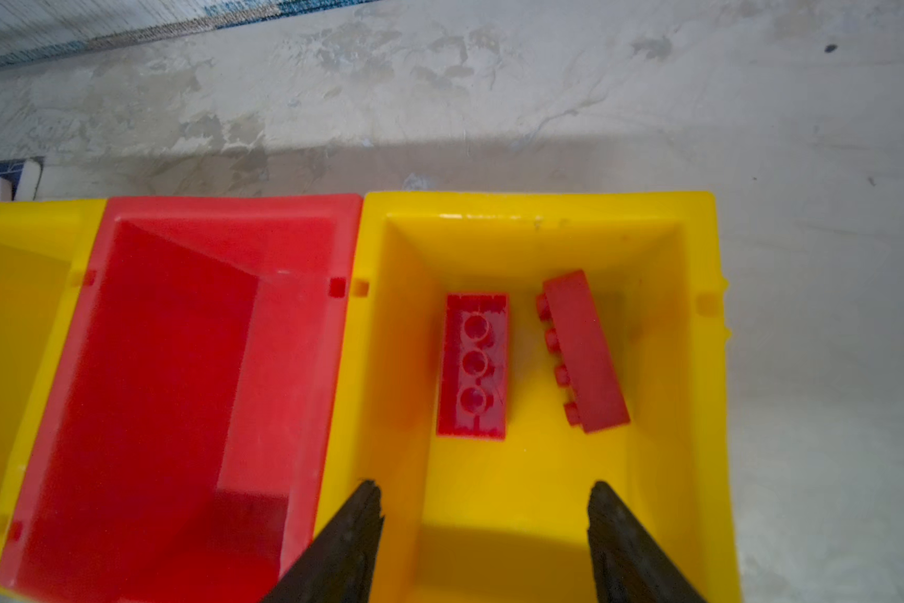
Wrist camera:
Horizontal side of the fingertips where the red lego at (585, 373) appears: right
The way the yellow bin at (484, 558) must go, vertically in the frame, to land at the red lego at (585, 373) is up.
